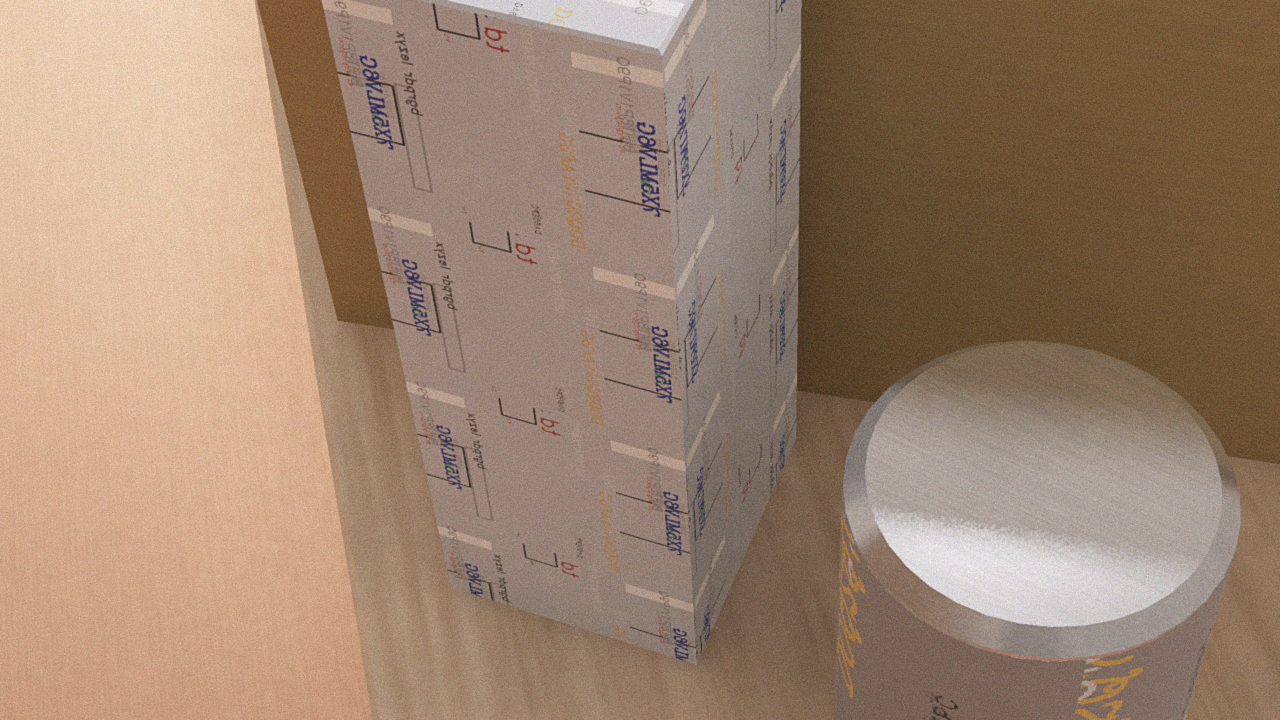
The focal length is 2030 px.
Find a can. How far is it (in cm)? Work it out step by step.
Pixel: (1030, 542)
Edge pixels: (841, 530), (1239, 530)
Size in the image = 1239 - 841 = 398 px
True size: about 7.3 cm
Depth = focal length * true size / size in the image = 2030 * 7.3 / 398 = 37.2 cm
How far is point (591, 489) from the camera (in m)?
0.445
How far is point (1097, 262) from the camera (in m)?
0.476
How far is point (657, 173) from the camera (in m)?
0.360
